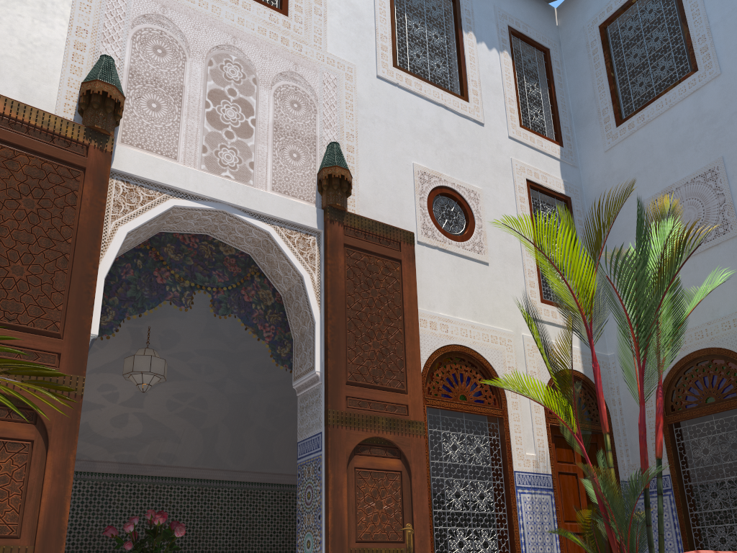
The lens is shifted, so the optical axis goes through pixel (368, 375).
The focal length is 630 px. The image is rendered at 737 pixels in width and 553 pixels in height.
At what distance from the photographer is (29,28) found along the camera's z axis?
2.83 m

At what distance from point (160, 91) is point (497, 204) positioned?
2.24m

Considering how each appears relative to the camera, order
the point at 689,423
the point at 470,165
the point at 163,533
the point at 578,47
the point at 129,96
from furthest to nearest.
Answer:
the point at 689,423 > the point at 578,47 > the point at 470,165 > the point at 163,533 > the point at 129,96

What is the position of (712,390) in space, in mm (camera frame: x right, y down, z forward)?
(2073, 87, 3803)

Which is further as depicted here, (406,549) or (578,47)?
(578,47)

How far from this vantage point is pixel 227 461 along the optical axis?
203 inches

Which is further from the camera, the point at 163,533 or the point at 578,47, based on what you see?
the point at 578,47

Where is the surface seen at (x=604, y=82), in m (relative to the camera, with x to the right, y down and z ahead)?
(1.82, -2.26, 4.85)

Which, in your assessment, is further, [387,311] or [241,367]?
[241,367]

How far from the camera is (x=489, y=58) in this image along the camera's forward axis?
469 cm

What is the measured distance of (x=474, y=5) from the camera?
4.79 meters

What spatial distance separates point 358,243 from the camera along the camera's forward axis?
342cm

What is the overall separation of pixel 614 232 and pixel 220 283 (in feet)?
9.57

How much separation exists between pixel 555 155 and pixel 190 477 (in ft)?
12.4

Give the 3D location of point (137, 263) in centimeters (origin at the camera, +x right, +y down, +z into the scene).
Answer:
(-113, -55, 310)

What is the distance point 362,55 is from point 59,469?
3068 mm

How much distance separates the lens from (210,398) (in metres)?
5.24

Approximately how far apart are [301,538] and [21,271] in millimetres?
1690

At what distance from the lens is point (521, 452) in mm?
3726

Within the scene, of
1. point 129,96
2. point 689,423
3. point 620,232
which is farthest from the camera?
point 689,423

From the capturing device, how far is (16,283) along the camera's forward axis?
2423 mm

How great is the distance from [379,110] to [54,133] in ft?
6.45

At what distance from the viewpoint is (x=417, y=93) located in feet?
13.6
